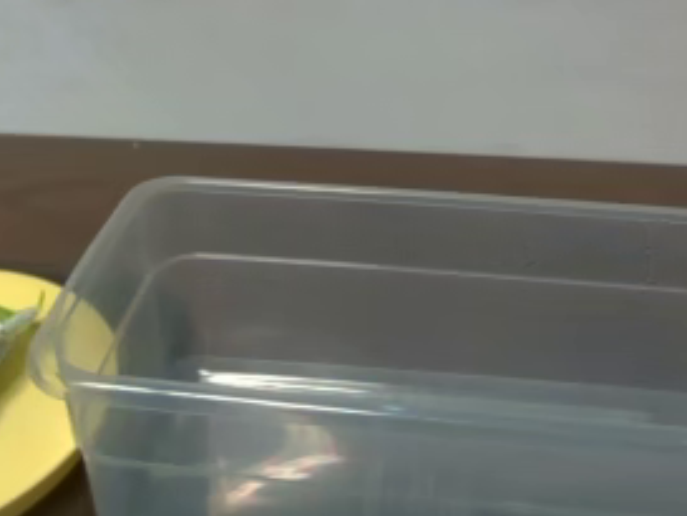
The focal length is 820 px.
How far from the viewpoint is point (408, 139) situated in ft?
2.012

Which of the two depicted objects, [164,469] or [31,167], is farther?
[31,167]

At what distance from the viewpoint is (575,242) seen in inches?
12.83

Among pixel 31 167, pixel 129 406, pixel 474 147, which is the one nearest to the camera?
pixel 129 406

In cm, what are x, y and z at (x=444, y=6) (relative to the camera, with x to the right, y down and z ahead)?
(6.8, -17.2, 56.5)

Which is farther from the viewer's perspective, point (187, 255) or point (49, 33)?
point (49, 33)

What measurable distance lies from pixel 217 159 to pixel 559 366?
0.323 meters

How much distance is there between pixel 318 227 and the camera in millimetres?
326

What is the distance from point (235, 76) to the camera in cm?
59.3

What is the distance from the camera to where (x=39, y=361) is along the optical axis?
8.77 inches

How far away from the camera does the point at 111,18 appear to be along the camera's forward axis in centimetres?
57.5

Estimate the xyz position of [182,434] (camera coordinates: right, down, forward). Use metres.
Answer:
(-0.045, 0.049, 0.224)

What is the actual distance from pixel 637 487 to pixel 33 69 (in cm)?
52.4

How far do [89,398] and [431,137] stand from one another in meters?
0.436

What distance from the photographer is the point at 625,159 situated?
616 mm

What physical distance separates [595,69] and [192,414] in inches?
18.13

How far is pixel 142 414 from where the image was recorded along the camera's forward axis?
0.221m

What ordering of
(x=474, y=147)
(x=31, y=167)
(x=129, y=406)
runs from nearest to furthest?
1. (x=129, y=406)
2. (x=31, y=167)
3. (x=474, y=147)

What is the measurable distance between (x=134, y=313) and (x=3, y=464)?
0.087 meters

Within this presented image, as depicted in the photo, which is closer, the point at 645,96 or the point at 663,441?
the point at 663,441

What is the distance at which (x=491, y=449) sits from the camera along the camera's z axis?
22.0cm

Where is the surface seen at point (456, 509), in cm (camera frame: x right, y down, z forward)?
(3.1, 7.1, 23.2)

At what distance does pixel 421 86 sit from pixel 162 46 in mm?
190
